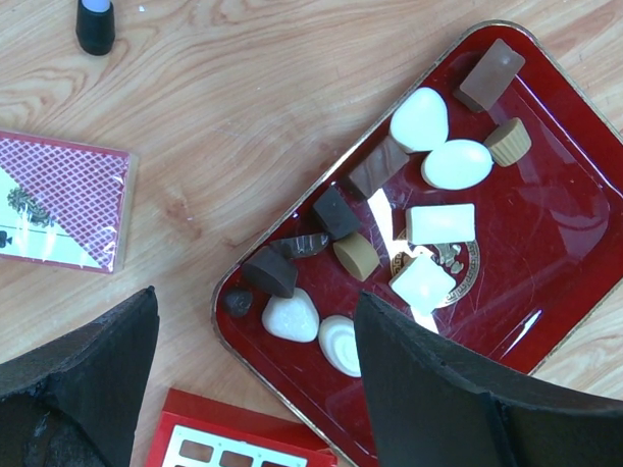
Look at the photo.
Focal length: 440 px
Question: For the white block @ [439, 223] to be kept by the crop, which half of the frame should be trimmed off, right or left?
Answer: left

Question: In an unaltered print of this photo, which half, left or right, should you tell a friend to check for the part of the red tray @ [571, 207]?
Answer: right

